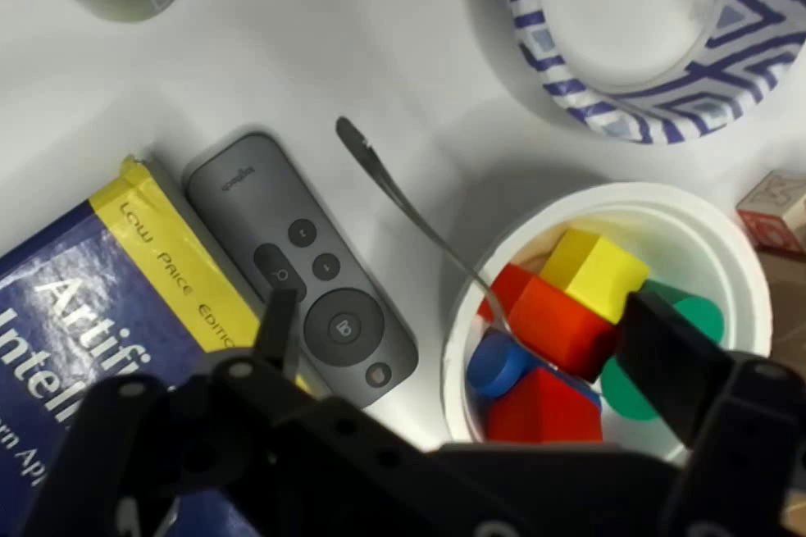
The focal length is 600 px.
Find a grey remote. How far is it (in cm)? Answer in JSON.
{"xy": [242, 193], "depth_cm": 26.7}
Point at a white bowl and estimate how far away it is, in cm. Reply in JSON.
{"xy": [750, 290], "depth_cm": 26.1}
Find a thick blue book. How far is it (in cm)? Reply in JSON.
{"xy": [44, 357], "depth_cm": 22.7}
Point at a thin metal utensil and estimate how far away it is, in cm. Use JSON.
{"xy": [418, 220], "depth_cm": 29.0}
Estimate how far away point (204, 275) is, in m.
0.23
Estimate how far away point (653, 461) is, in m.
0.09
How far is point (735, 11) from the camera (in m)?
0.29
